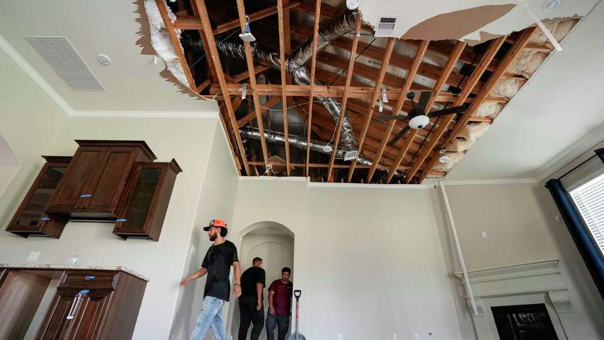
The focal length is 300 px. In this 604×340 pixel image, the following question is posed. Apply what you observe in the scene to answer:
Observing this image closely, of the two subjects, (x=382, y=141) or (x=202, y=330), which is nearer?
(x=202, y=330)

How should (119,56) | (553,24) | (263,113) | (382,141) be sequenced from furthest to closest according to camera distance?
(263,113) > (382,141) > (119,56) > (553,24)

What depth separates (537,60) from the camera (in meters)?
3.39

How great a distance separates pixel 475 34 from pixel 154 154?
430 centimetres

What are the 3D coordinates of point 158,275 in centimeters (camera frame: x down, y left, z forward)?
(121, 165, 339)

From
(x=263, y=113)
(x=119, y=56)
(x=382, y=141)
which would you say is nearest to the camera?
(x=119, y=56)

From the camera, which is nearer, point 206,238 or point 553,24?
point 553,24

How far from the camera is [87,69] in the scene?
3881 millimetres

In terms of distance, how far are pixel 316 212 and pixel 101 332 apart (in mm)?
4231

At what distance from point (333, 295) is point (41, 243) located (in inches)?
169

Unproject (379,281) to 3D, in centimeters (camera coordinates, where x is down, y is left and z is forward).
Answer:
(204, -141, 540)

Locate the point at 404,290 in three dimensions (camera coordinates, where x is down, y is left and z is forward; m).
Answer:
(2.17, -1.84, 5.32)

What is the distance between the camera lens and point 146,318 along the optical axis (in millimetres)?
3186

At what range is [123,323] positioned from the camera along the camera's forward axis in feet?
8.48

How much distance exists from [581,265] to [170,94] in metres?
6.30

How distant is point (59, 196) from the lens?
3.51 metres

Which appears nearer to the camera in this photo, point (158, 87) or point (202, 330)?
point (202, 330)

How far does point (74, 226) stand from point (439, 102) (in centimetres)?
533

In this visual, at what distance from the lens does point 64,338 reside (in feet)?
7.24

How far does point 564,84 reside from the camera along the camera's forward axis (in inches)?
136

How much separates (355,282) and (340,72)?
3.70m

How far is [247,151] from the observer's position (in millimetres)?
6199

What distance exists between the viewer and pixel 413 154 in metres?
6.07
